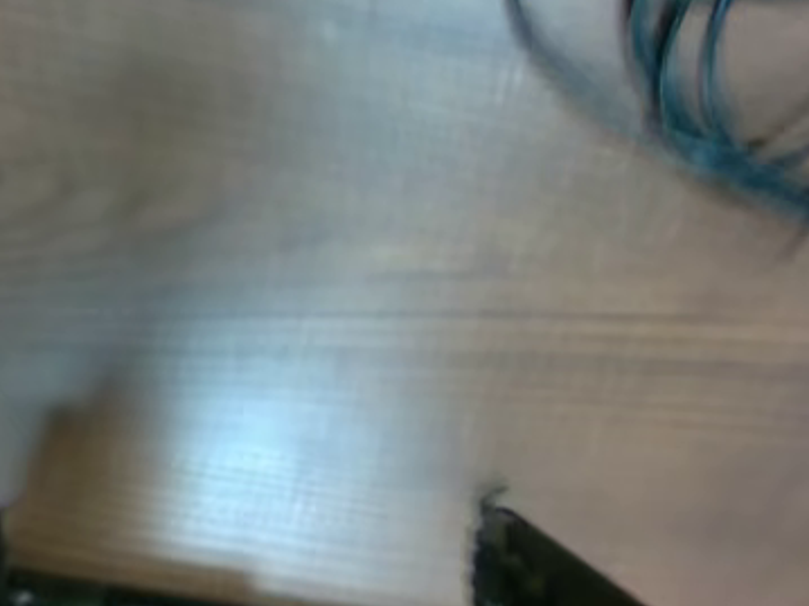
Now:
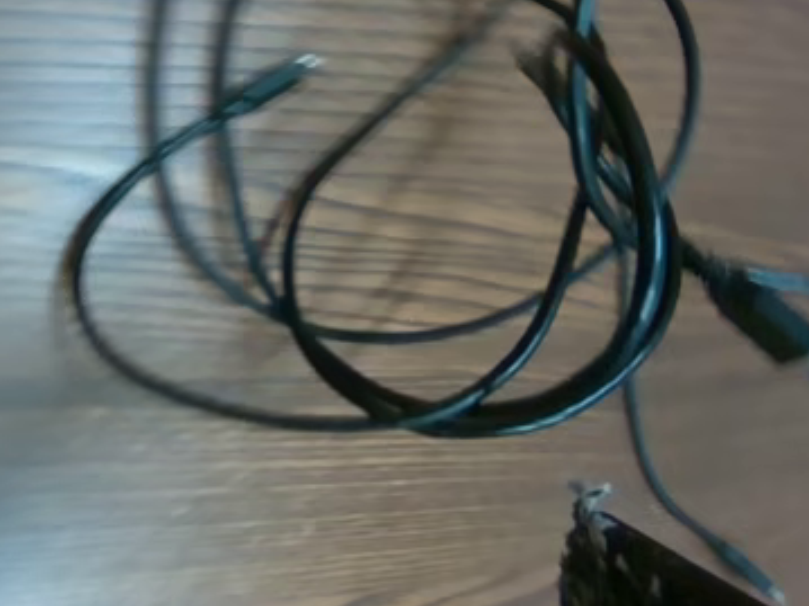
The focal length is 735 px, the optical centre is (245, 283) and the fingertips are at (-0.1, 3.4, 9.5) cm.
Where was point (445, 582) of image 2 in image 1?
[792, 326]
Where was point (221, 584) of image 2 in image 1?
[585, 253]
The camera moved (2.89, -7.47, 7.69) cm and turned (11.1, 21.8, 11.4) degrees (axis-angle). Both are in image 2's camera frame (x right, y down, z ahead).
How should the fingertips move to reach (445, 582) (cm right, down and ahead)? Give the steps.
Match in image 1: (792, 326)
Lens distortion: small
Corrected for the turn = (792, 326) rotated by (-11.1, -21.8, -11.4) degrees = (457, 385)
Disparity in y = 385 - 582 = -197 px
Pixels from centre = 385 - 283 = 102 px
Depth = (focal length * move down - pixels from centre * move ahead) / disparity = (735 * (-7.47) - 102 * 7.69) / (-197) = (-5490.45 - 784.38) / (-197) = -6274.83 / (-197) = 31.9 cm
Right of the camera = (x - centre x) * depth / focal length = (445 - 245) * 31.9 / 735 = 8.7 cm
Down from the camera = (y - centre y) * depth / focal length = (582 - 283) * 31.9 / 735 = 13.0 cm
From the fingertips = (right, down, depth) - fingertips = (8.7, 13.0, 31.9) - (-0.1, 3.4, 9.5) = (8.8, 9.6, 22.4) cm
Would the fingertips close on that exact spot? no
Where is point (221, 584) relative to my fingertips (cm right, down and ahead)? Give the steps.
Match in image 1: (585, 253)
Lens distortion: small
Corrected for the turn = (585, 253) rotated by (-11.1, -21.8, -11.4) degrees = (288, 359)
Disparity in y = 359 - 584 = -225 px
Pixels from centre = 359 - 283 = 76 px
Depth = (focal length * move down - pixels from centre * move ahead) / disparity = (735 * (-7.47) - 76 * 7.69) / (-225) = (-5490.45 - 584.44) / (-225) = -6074.89 / (-225) = 27.0 cm
Right of the camera = (x - centre x) * depth / focal length = (221 - 245) * 27.0 / 735 = -0.9 cm
Down from the camera = (y - centre y) * depth / focal length = (584 - 283) * 27.0 / 735 = 11.1 cm
From the fingertips = (right, down, depth) - fingertips = (-0.9, 11.1, 27.0) - (-0.1, 3.4, 9.5) = (-0.8, 7.7, 17.5) cm
Would the fingertips close on that exact spot? no
